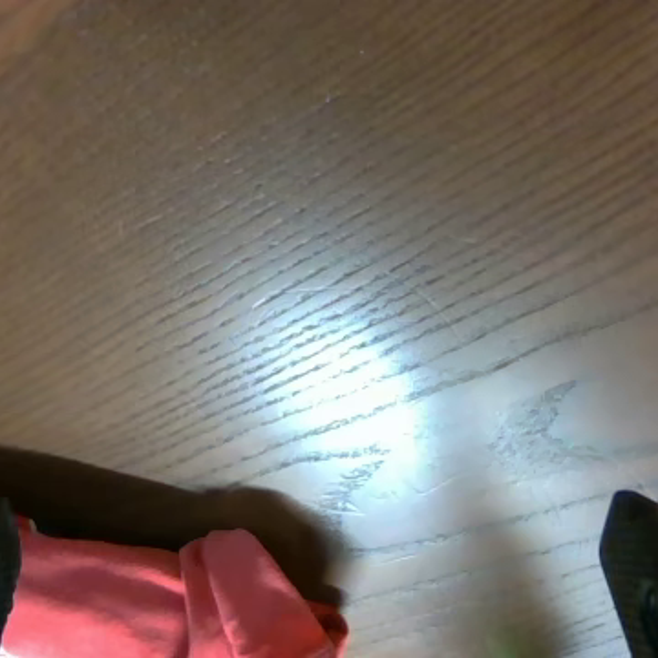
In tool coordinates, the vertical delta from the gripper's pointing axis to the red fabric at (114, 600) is 12.8 cm down.
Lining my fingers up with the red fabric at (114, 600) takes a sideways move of 7.8 cm to the left.
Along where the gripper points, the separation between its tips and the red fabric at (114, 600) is 9.8 cm.
